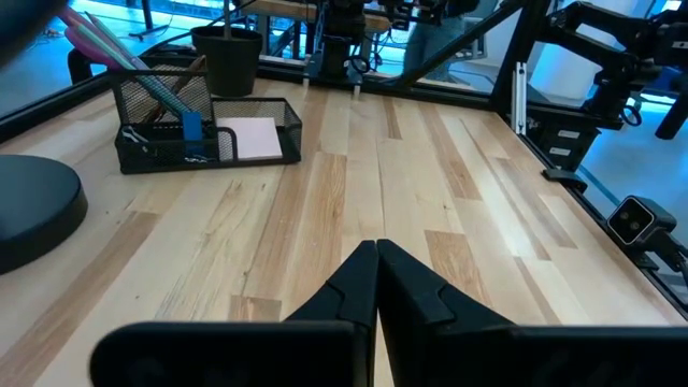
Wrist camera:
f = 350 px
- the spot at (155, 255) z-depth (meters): 0.294
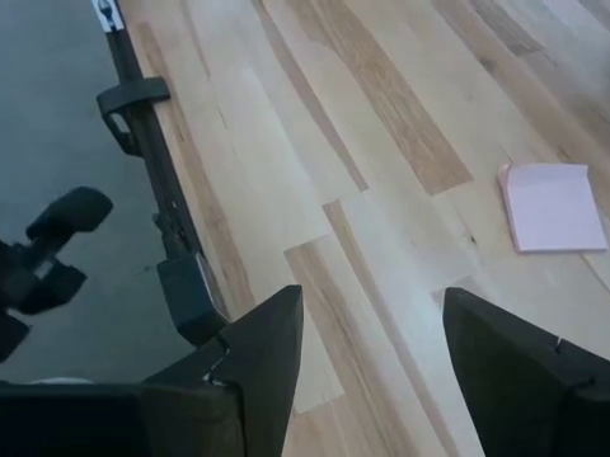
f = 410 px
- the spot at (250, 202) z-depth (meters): 0.337
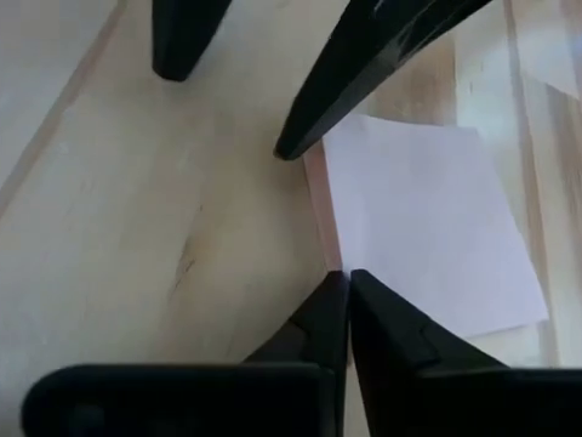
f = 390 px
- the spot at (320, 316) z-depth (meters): 0.076
